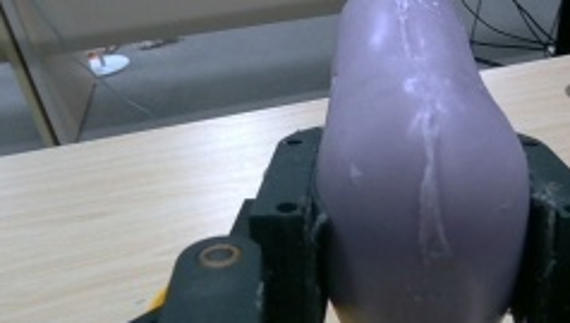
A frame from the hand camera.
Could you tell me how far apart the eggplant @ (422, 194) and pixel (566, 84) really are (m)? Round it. Roughly 0.5 m
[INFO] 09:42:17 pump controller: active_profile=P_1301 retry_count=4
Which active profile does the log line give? The active profile is P_1301.
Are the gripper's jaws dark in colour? Yes, they're dark.
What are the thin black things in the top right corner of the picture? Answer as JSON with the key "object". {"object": "cables"}
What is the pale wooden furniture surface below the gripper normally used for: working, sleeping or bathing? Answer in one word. Working
